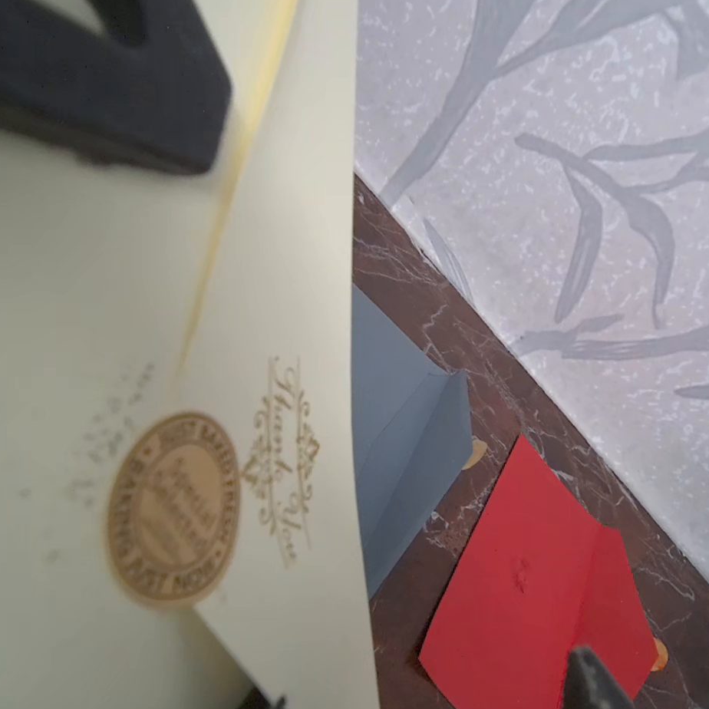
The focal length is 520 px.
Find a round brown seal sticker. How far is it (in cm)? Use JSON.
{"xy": [175, 490], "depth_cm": 6.8}
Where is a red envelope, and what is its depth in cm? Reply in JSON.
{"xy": [543, 595], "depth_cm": 39.1}
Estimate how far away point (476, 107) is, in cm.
47.8
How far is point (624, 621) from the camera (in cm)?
39.4
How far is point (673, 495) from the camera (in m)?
0.580
